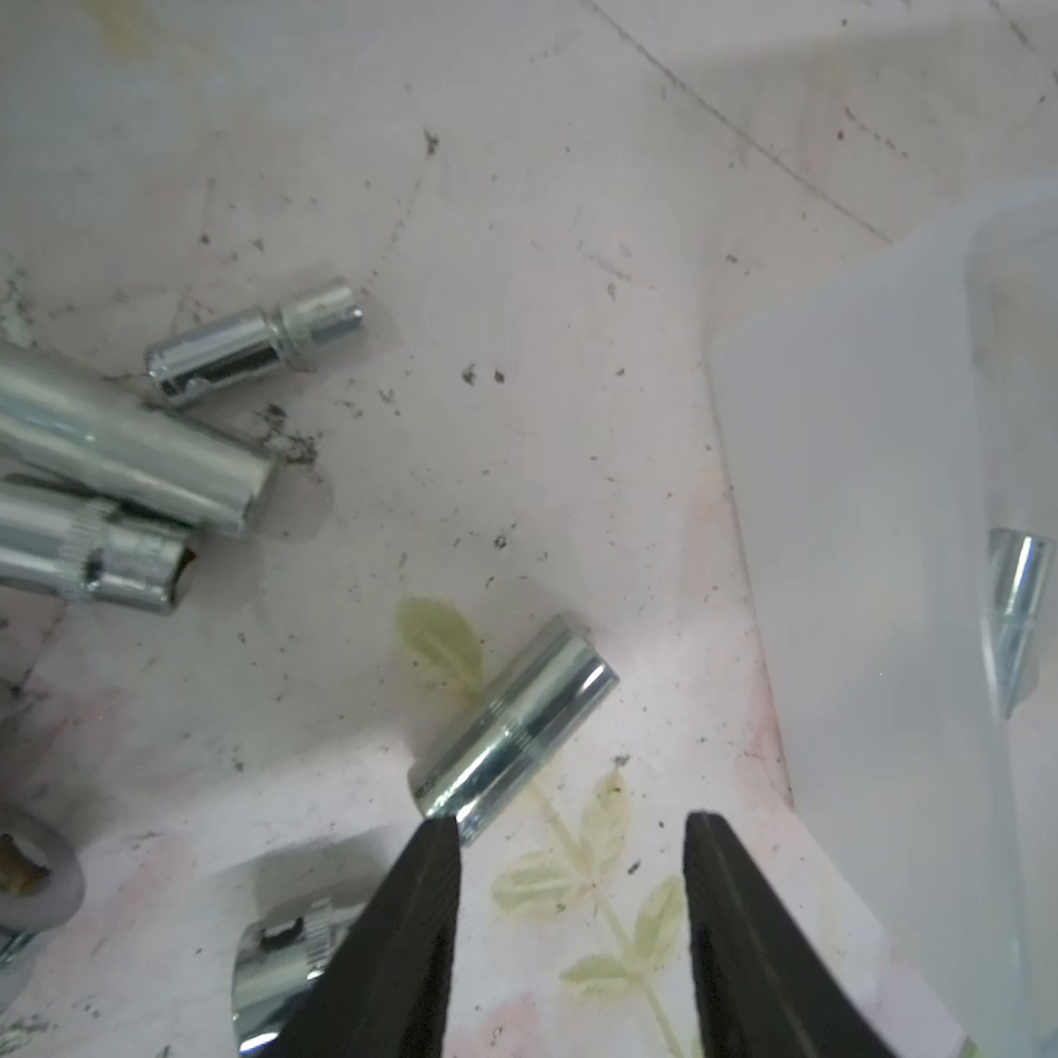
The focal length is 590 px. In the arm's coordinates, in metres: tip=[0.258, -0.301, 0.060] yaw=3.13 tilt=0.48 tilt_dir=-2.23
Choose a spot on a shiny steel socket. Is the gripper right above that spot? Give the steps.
Shiny steel socket: at (556, 681)
Going straight down, the gripper lands at: (526, 757)
Offset right in the picture ≈ 0.007 m
Offset up in the picture ≈ 0.015 m
Picture right, in the arm's axes = (cos(yaw), sin(yaw)) = (cos(3.13), sin(3.13)) = (-1.000, 0.012)
Picture up, in the arm's axes = (-sin(yaw), cos(yaw)) = (-0.012, -1.000)
Move = offset right × picture right + offset up × picture up = 0.007 × (-1.000, 0.012) + 0.015 × (-0.012, -1.000) = (-0.007, -0.015) m
Goal = tip + move = (0.258, -0.301) + (-0.007, -0.015) = (0.251, -0.316) m
Length of the move = √((-0.007)² + (-0.015)²) = 0.017 m
Lined up (within 0.02 m)? 0.017 < 0.02, so yes
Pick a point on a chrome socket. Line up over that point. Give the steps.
Chrome socket: at (239, 346)
Going straight down, the gripper lands at: (526, 757)
Offset right in the picture ≈ -0.051 m
Offset up in the picture ≈ 0.078 m
Picture right, in the arm's axes = (cos(yaw), sin(yaw)) = (cos(3.13), sin(3.13)) = (-1.000, 0.012)
Picture up, in the arm's axes = (-sin(yaw), cos(yaw)) = (-0.012, -1.000)
Move = offset right × picture right + offset up × picture up = -0.051 × (-1.000, 0.012) + 0.078 × (-0.012, -1.000) = (0.050, -0.079) m
Goal = tip + move = (0.258, -0.301) + (0.050, -0.079) = (0.308, -0.380) m
Length of the move = √(0.050² + (-0.079)²) = 0.093 m
Already lined up (within 0.02 m)? 0.093 ≥ 0.02, so no
